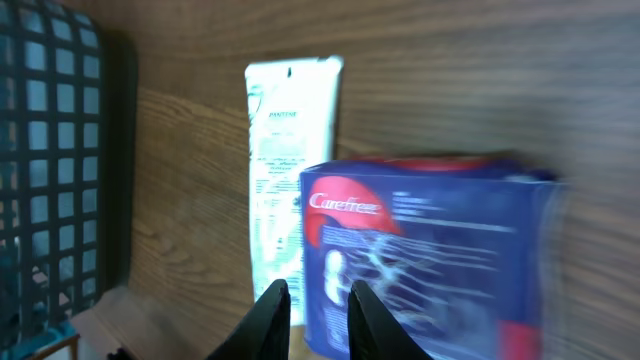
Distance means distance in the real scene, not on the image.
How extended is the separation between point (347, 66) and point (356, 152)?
6.3 cm

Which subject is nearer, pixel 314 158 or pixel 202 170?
pixel 314 158

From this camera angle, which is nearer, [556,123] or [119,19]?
[556,123]

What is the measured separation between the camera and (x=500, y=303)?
0.142 meters

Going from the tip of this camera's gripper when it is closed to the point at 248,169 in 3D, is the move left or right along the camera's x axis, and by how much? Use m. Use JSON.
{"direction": "left", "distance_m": 0.062}

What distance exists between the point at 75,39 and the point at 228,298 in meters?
0.300

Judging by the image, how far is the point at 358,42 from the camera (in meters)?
0.229

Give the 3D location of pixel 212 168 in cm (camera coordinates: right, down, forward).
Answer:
(-10.4, -1.0, 32.3)

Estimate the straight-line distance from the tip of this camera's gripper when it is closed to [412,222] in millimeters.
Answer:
81

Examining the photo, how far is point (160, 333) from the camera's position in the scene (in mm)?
402

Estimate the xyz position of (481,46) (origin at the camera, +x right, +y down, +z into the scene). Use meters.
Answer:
(0.096, -0.077, 0.187)

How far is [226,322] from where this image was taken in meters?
0.330

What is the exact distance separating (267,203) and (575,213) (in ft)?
0.603

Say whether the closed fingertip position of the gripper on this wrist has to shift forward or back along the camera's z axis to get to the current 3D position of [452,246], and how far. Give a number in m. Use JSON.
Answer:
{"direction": "forward", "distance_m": 0.055}

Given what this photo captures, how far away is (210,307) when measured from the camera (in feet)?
1.124

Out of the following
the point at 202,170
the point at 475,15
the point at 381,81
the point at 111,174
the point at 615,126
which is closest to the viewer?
the point at 615,126

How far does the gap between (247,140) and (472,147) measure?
18.6 cm

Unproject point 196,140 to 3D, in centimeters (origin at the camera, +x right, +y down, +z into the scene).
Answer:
(-12.4, -3.9, 33.3)

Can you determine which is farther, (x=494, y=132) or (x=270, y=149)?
(x=270, y=149)

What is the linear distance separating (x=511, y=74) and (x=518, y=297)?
119mm

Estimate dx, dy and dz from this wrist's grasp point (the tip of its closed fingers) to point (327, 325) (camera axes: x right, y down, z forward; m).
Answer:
(0.006, 0.054, 0.102)

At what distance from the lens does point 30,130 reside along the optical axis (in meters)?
0.299

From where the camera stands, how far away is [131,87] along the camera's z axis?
1.245ft

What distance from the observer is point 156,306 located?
40.1 centimetres

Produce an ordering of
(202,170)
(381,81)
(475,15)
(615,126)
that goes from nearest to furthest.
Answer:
(615,126)
(475,15)
(381,81)
(202,170)

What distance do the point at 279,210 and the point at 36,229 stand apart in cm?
27.1

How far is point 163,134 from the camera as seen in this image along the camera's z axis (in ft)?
1.190
